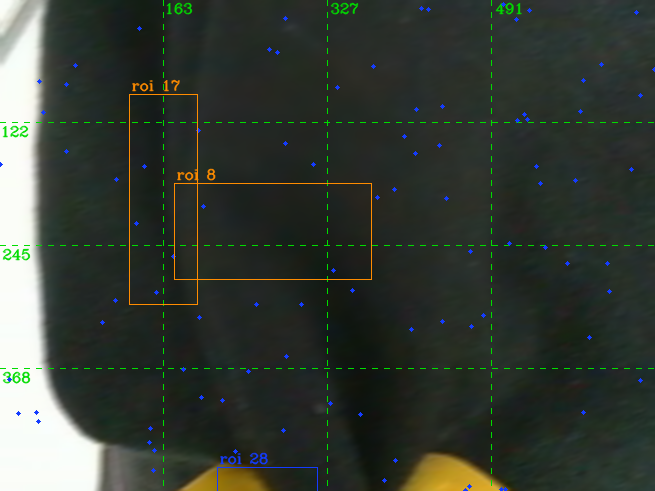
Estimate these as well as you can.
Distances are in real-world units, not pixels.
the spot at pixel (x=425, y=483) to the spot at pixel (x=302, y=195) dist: 0.03 meters
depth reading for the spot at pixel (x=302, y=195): 0.09 meters
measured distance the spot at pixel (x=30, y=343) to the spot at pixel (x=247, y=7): 0.12 meters
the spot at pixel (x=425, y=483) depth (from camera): 0.08 meters
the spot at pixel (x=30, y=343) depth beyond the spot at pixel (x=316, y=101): 0.10 meters
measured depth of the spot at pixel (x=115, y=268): 0.09 meters
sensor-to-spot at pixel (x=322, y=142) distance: 0.09 meters
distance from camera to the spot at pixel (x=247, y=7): 0.08 meters
